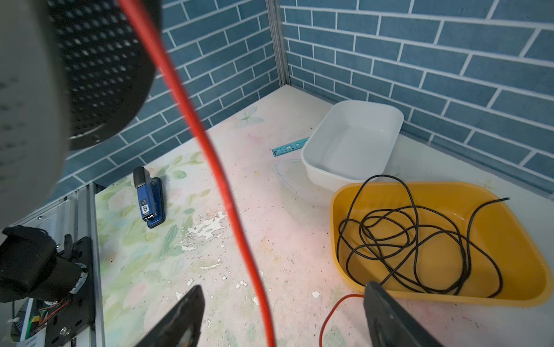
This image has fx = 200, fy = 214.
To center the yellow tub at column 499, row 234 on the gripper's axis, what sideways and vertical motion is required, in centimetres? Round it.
31 centimetres to the right, then 10 centimetres down
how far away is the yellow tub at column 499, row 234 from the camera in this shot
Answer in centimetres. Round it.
28 centimetres
